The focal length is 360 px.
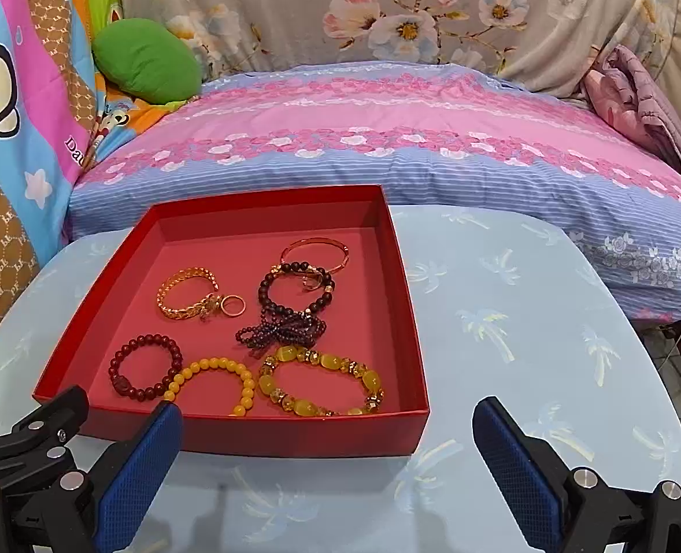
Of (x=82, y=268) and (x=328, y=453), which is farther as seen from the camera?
(x=82, y=268)

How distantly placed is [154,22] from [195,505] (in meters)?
1.121

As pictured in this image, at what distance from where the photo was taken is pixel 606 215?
1.286ft

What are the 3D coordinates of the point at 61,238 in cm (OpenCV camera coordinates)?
(-42.1, -6.8, 42.2)

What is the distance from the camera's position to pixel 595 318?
251 millimetres

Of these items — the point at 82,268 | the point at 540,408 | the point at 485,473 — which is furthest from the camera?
the point at 82,268

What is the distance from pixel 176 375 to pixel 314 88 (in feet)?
2.589

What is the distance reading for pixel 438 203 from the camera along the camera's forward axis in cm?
42.7

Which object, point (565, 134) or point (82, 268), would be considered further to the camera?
point (565, 134)

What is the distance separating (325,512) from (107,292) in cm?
24.0

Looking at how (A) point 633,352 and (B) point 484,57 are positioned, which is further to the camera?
(B) point 484,57

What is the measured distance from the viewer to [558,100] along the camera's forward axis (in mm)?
873

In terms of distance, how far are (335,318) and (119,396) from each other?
0.568ft

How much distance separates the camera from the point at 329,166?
0.422 m

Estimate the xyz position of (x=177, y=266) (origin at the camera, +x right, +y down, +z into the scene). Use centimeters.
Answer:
(-16.0, -1.2, 32.8)

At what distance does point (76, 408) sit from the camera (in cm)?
12.2

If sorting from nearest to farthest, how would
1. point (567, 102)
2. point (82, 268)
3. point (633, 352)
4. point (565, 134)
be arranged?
point (633, 352)
point (82, 268)
point (565, 134)
point (567, 102)

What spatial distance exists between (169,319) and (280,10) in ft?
3.417

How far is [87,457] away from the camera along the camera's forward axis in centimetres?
17.4

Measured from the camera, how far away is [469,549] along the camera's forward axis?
0.442 ft

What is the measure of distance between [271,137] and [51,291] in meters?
0.377

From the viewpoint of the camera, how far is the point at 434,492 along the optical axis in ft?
0.535

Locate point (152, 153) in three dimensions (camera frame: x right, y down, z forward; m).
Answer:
(-0.308, -0.210, 0.514)
